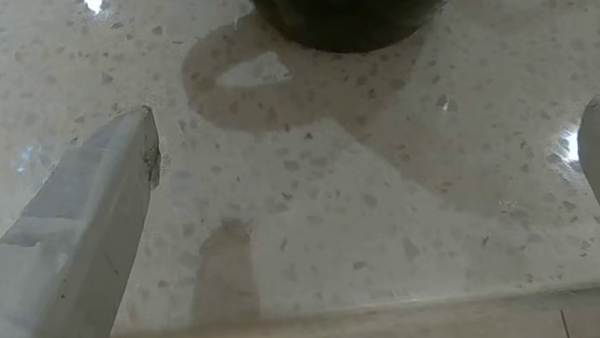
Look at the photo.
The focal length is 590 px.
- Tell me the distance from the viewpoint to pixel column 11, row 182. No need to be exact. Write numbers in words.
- one hundred sixty millimetres
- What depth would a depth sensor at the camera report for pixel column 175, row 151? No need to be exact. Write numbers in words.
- one hundred sixty-two millimetres
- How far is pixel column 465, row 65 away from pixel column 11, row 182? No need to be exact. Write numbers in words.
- one hundred thirty-two millimetres
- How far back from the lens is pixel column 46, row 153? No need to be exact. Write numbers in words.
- one hundred sixty-three millimetres
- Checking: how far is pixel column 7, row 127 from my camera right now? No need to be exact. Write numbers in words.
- one hundred sixty-six millimetres
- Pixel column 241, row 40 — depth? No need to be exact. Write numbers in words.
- one hundred seventy-four millimetres
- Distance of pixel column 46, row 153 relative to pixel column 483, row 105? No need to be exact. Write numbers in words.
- one hundred twenty-three millimetres
